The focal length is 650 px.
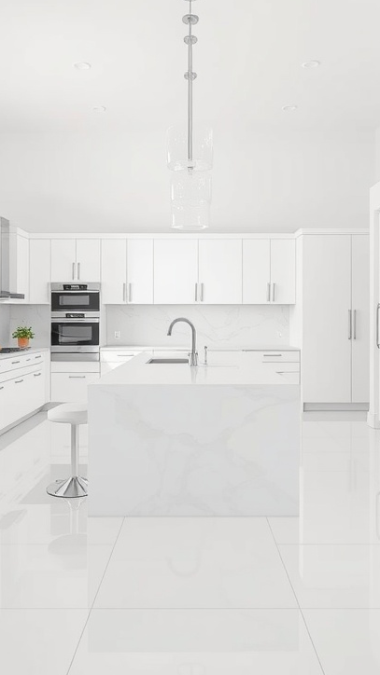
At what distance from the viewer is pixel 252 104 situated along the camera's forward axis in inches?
270

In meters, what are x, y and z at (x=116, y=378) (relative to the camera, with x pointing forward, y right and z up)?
(3.77, -0.43, -0.24)

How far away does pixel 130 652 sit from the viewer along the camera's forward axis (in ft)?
6.73

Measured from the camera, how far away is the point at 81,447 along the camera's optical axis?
18.0 feet

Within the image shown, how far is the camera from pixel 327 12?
15.8 feet

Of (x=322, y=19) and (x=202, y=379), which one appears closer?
(x=202, y=379)

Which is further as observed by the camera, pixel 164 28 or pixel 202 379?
pixel 164 28

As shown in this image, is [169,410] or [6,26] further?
[6,26]

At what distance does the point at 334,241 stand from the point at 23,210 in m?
3.81

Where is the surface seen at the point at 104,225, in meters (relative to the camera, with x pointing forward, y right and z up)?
(8.08, -1.07, 1.41)

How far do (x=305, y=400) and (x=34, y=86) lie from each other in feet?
14.6

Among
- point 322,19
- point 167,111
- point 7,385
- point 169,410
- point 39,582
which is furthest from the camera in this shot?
point 167,111

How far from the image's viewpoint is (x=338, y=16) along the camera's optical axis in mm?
4860

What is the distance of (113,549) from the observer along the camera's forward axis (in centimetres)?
300

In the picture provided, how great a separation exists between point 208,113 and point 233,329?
101 inches

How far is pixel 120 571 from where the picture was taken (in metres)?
2.74

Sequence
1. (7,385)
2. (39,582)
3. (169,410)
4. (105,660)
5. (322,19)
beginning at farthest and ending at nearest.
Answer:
(7,385)
(322,19)
(169,410)
(39,582)
(105,660)

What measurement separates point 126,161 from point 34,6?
11.0 feet

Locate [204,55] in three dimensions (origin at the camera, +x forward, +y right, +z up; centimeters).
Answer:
(555, 12, 242)

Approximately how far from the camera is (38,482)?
4.26 m

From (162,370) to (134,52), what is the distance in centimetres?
295

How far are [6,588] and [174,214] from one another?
92.0 inches

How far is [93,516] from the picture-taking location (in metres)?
3.51
